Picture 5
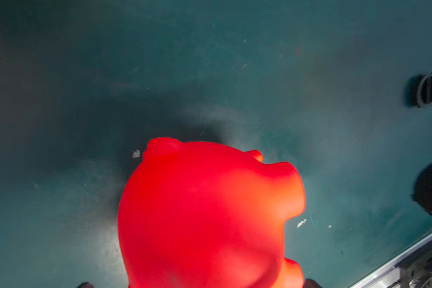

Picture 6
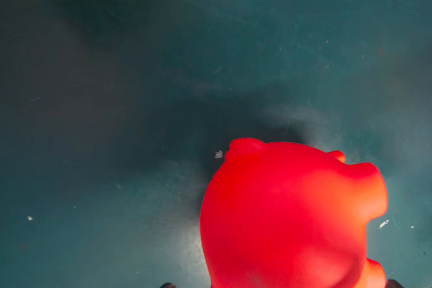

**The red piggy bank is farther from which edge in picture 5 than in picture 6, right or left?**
right

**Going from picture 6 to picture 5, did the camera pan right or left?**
right

